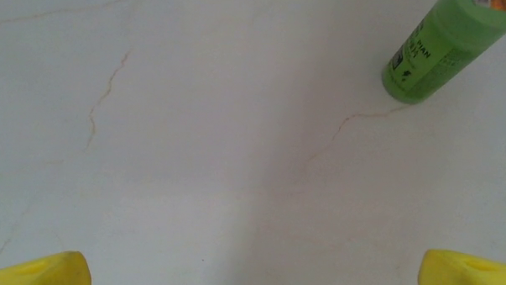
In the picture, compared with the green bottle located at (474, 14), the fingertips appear lower.
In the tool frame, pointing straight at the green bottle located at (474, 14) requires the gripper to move up.
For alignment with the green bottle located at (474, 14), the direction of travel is right.
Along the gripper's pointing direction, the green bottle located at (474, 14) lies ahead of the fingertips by 6.2 in.
